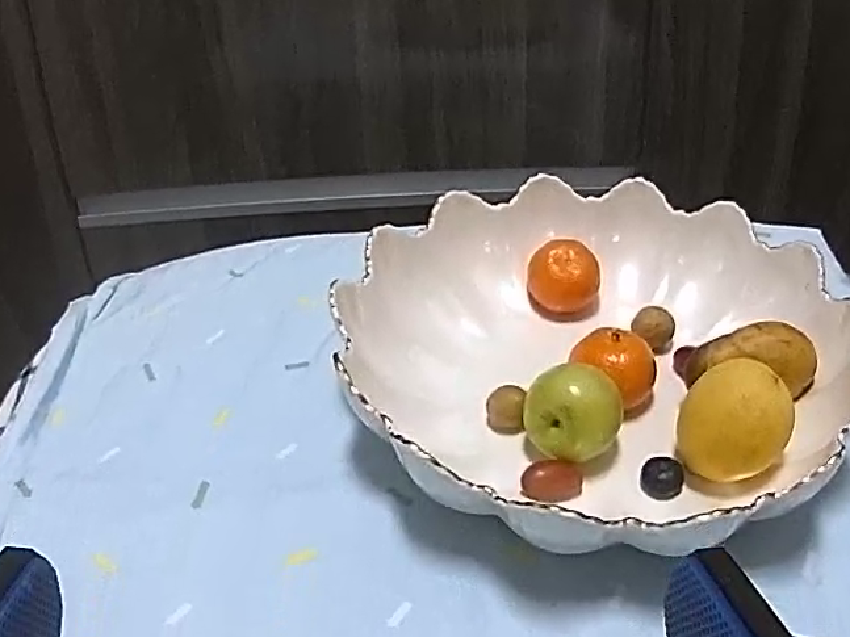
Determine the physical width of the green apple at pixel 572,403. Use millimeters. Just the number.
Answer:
46
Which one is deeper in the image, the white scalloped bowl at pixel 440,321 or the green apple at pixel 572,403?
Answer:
white scalloped bowl
